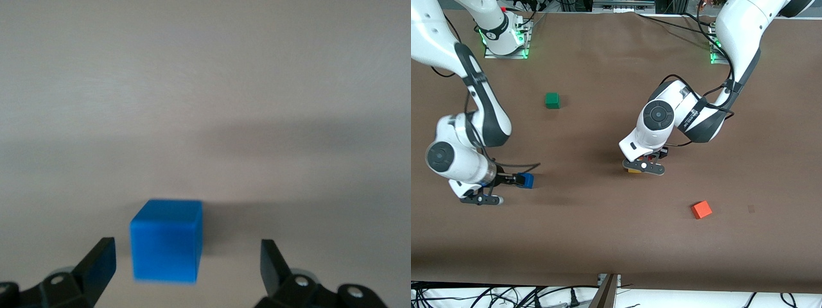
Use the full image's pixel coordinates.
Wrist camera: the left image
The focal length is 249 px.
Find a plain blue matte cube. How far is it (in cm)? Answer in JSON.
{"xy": [165, 240], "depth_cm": 17.9}
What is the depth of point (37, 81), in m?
0.212
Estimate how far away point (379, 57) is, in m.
0.190
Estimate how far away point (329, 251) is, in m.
0.223
